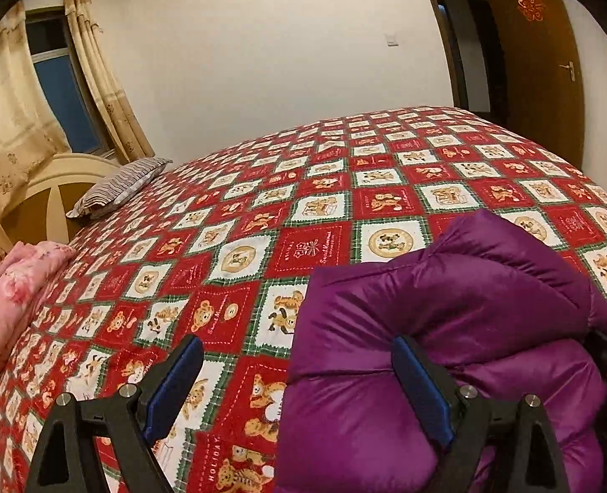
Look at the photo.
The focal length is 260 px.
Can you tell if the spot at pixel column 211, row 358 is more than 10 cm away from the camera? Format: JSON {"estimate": true}
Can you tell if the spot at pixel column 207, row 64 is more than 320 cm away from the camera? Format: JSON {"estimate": false}
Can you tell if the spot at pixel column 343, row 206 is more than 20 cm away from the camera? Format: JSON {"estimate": true}
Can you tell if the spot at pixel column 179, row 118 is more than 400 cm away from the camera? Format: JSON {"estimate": false}
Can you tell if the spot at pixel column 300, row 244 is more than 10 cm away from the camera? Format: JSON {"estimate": true}
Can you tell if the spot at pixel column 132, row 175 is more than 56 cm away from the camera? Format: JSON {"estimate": true}
